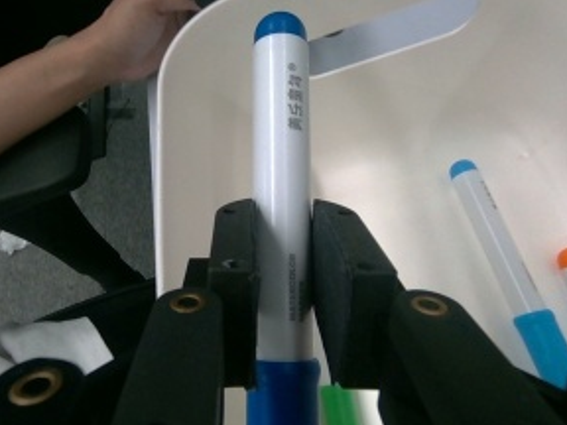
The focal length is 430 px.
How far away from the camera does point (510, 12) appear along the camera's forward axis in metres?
0.19

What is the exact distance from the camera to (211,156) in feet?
0.61

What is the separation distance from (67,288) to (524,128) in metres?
1.14

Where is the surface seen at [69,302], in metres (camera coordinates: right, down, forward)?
(-0.568, 0.239, 1.084)

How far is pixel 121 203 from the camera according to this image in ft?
3.88

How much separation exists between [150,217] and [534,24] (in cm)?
105.9

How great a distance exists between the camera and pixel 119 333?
0.38m

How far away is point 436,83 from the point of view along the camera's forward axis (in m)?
0.23

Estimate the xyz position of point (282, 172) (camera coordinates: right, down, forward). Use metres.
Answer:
(0.000, -0.009, 0.097)

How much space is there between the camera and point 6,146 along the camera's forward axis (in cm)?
32.3

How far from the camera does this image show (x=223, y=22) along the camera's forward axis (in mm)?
171

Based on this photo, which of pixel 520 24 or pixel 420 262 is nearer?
pixel 520 24

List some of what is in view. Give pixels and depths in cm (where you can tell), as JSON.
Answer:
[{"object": "blue marker", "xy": [280, 154]}, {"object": "light-blue marker", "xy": [501, 252], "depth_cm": 22.7}]

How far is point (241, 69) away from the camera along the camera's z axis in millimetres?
197

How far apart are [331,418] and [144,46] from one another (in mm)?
276

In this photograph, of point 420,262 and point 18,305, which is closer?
point 420,262

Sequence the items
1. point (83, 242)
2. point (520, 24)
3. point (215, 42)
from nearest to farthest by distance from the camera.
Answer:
1. point (215, 42)
2. point (520, 24)
3. point (83, 242)
